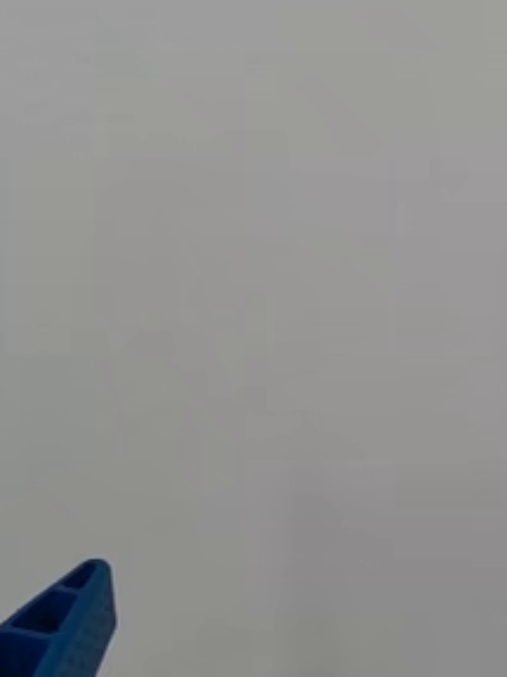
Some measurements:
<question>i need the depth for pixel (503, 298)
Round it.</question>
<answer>About 21 cm</answer>
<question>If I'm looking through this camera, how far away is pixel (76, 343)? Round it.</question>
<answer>About 25 cm</answer>
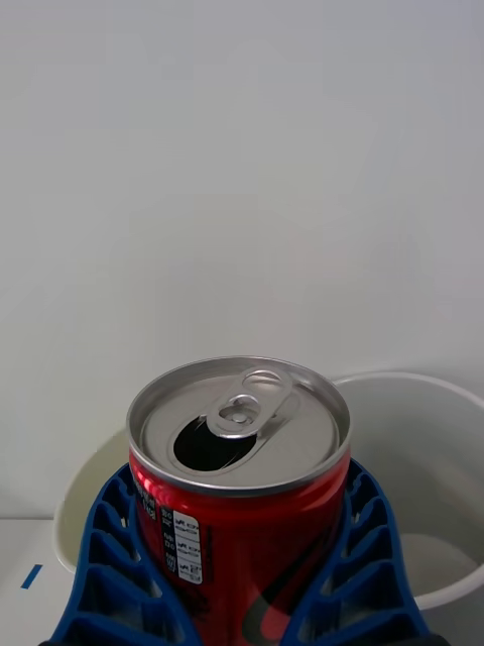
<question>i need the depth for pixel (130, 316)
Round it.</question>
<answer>About 42 cm</answer>
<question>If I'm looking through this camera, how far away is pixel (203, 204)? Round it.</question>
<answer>About 35 cm</answer>
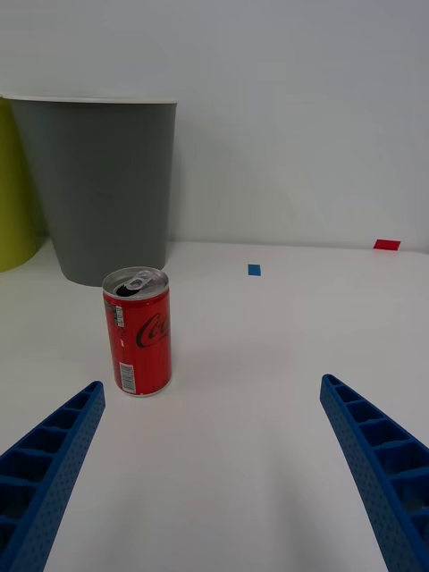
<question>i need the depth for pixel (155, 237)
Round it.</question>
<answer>About 49 cm</answer>
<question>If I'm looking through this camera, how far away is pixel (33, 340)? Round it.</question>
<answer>About 37 cm</answer>
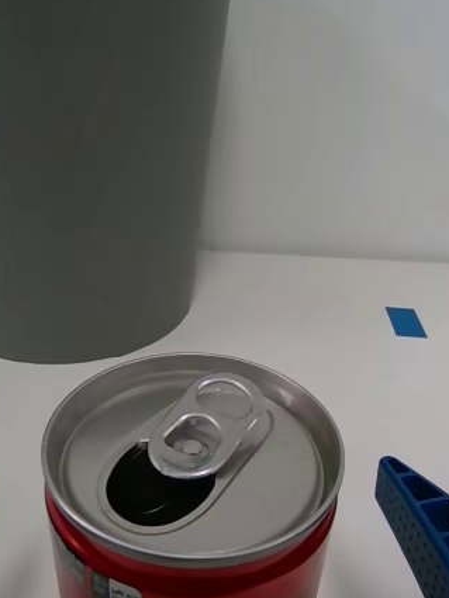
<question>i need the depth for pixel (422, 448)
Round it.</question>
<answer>About 26 cm</answer>
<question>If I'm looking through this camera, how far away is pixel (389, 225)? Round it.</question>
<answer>About 46 cm</answer>
